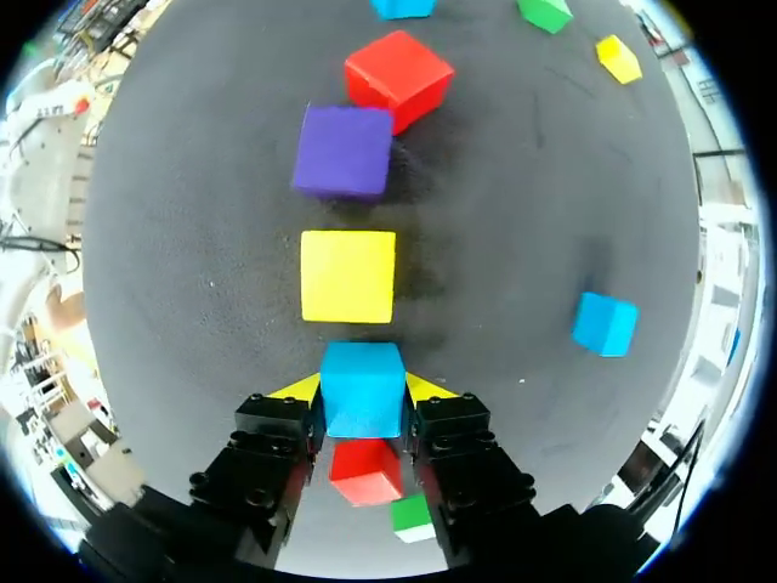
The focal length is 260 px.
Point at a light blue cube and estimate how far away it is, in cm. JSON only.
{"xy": [363, 391], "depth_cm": 8.5}
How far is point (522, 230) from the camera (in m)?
0.106
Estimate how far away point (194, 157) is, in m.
0.101
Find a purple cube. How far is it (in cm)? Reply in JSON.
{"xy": [342, 151], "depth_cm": 7.3}
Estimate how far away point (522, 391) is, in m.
0.121
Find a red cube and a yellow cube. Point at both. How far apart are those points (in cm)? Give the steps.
Red cube: at (398, 74), depth ≈ 6.7 cm
Yellow cube: at (347, 277), depth ≈ 8.0 cm
Difference across the image ≈ 7.3 cm
Depth difference = 8.0 − 6.7 = 1.3 cm
Total distance = √(difference across the image² + depth difference²) = √(7.3² + 1.3²) = 7.4 cm
